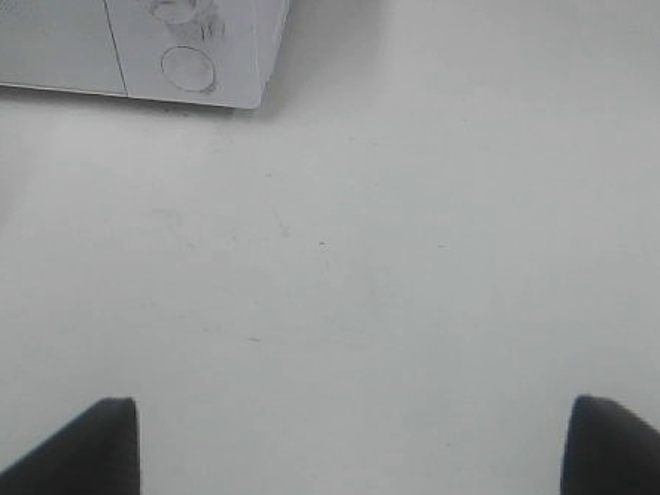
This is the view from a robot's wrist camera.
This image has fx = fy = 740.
- How far left or right, up or down, and forward or back must the fingertips move to reach the microwave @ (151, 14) (meters)? Round it. Digits only. Use signs: + is left and up and forward.
= (0.12, 0.05, 0.39)
- Is the round button @ (186, 69) leftward or rightward of the gripper?
= left
- I want to know how far the round button @ (186, 69) is from the camera. Report lengths in meters. Round it. Digits only.
= 0.50
